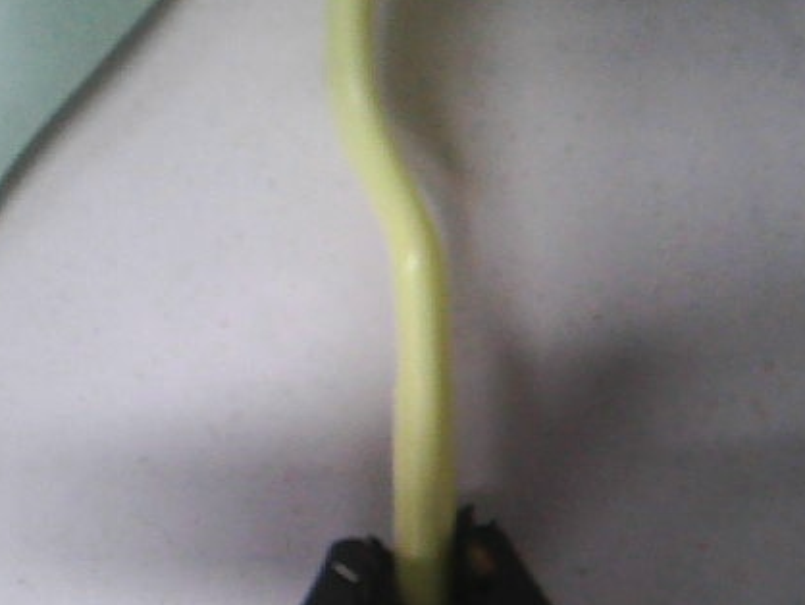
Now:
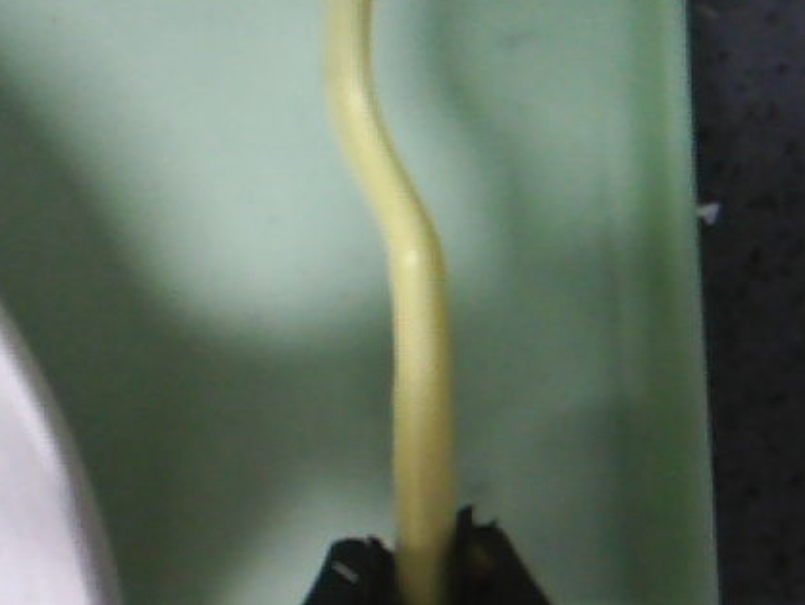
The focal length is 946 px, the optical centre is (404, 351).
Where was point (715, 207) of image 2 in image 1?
out of view
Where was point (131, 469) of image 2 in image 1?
out of view
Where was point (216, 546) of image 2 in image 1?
out of view
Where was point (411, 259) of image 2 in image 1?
moved
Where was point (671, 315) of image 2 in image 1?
out of view
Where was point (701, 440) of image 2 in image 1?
out of view
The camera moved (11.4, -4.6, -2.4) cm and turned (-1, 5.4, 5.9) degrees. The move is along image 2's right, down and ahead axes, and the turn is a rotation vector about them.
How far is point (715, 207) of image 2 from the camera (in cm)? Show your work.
In image 1: out of view, so can't triangulate
Depth ≈ 13.7 cm
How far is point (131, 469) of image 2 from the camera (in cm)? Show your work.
In image 1: out of view, so can't triangulate
Depth ≈ 14.6 cm
